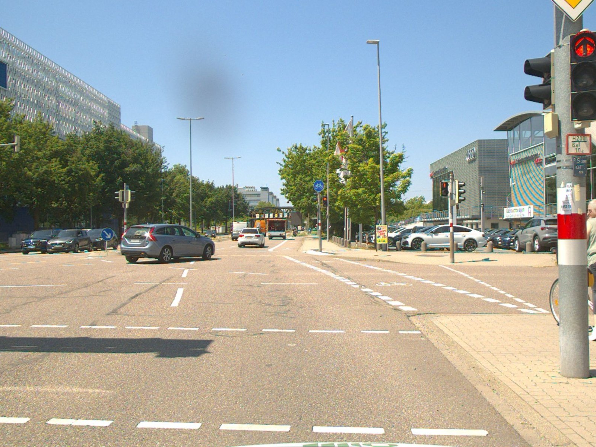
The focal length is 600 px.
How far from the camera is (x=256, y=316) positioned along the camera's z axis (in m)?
9.73

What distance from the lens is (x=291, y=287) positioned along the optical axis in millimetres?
13946

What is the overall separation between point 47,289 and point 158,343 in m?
7.37

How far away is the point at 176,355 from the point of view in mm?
6900

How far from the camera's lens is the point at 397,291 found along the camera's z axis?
1309 centimetres

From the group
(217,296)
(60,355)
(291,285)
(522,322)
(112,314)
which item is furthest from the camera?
(291,285)

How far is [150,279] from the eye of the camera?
15836 mm

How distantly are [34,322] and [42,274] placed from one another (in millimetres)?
9987

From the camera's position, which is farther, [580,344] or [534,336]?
[534,336]

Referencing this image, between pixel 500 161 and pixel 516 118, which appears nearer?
pixel 516 118

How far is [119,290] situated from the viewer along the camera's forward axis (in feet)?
43.8

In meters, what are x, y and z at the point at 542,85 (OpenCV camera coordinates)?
(2.57, -1.38, 6.23)

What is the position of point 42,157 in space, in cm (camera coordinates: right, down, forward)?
(-2633, -646, 6298)

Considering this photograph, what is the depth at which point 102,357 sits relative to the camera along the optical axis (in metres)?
6.68

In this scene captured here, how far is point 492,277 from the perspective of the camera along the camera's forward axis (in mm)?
15985

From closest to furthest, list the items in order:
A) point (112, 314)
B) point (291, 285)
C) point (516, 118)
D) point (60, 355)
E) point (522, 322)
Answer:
point (60, 355)
point (522, 322)
point (112, 314)
point (291, 285)
point (516, 118)

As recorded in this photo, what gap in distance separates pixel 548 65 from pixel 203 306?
695 centimetres

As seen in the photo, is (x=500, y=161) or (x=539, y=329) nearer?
(x=539, y=329)

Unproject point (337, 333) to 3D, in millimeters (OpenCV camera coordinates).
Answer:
(543, 1441, 8274)

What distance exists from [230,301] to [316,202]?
46.7 m

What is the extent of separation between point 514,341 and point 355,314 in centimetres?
288

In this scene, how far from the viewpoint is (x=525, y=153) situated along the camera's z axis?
5827cm

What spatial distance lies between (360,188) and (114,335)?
27580 mm
